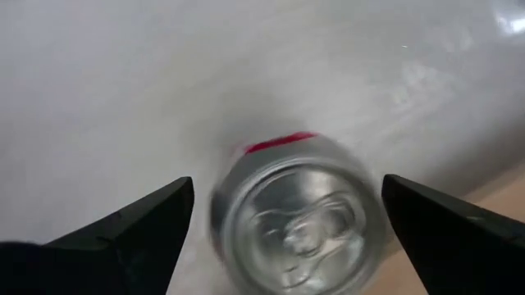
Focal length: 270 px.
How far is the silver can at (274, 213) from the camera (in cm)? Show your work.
Actual size: about 5.9 cm
Edges: (211, 213), (382, 213)
Size in pixels = 382 - 211 = 171 px
Distance from the camera = focal length * actual size / size in pixels = 270 * 5.9 / 171 = 9.3 cm
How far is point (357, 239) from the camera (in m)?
0.090
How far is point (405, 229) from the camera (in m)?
0.093
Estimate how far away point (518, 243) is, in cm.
6.1
